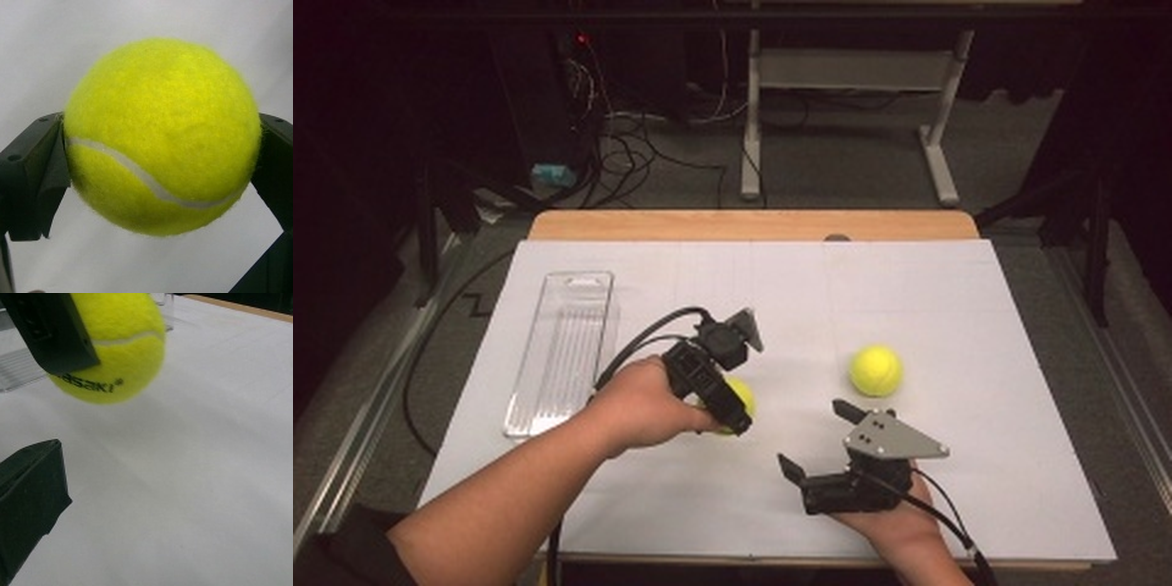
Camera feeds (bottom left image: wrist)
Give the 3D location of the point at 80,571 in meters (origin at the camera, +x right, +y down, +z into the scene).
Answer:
(-0.033, 0.066, 0.144)

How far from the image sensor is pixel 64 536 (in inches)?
6.30

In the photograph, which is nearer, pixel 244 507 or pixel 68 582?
pixel 68 582

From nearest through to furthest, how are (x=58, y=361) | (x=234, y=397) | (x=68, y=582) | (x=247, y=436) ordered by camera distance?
(x=58, y=361), (x=68, y=582), (x=247, y=436), (x=234, y=397)

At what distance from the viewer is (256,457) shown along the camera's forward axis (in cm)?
19.2

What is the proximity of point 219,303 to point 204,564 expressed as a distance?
1.567 ft

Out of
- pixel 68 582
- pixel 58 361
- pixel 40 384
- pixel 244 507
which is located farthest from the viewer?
pixel 40 384

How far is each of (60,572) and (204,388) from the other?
0.650 ft

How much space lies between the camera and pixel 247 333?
1.225 feet

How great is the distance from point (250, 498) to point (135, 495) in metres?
0.072

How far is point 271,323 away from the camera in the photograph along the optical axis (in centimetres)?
39.7

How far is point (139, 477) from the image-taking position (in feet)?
0.617

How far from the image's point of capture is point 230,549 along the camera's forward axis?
14.3 centimetres

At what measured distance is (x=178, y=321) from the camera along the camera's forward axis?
42.2 centimetres

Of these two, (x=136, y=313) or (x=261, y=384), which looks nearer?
(x=136, y=313)

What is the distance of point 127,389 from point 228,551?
9.8 centimetres

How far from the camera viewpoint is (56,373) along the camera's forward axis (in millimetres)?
122

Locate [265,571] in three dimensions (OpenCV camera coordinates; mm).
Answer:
(59, 66, 132)

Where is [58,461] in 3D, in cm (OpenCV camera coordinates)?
(-2.5, 0.6, 8.5)

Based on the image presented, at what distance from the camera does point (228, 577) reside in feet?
0.434

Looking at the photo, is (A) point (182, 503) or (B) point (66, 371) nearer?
(B) point (66, 371)
